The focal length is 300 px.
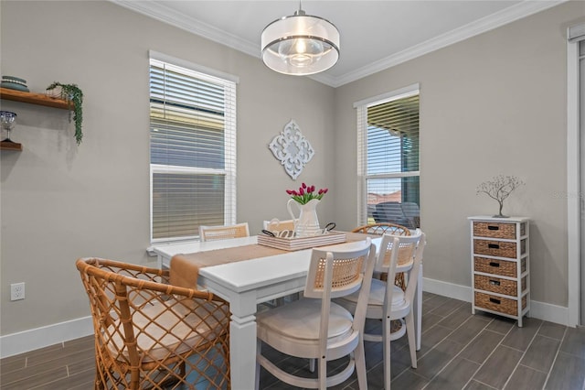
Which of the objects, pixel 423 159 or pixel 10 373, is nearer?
pixel 10 373

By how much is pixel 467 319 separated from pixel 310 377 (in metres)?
1.72

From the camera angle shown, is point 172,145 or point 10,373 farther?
point 172,145

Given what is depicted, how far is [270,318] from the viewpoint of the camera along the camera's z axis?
1.50 m

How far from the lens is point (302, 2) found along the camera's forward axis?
8.90ft

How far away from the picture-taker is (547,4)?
2.63 m

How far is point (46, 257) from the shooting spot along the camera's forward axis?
226 cm

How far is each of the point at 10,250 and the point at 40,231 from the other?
0.68ft

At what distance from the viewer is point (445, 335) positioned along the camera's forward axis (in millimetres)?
2375

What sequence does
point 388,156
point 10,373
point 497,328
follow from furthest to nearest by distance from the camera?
point 388,156
point 497,328
point 10,373

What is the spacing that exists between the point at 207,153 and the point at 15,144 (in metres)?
1.53

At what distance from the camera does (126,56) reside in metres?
2.63

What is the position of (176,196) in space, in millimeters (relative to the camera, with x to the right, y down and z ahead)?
(-1169, 14, 2986)

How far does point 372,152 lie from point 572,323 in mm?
2653

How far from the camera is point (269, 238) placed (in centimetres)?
201

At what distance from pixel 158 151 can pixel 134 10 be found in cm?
127

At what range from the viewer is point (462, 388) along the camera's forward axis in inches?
68.0

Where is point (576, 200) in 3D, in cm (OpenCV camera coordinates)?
(239, 4, 249)

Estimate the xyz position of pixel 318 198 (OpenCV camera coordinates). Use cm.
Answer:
(19, 2, 212)

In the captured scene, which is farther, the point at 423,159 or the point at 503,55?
the point at 423,159

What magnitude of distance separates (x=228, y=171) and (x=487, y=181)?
8.96 feet

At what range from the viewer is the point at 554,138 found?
8.53 ft

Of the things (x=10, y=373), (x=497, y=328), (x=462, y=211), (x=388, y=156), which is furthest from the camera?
(x=388, y=156)
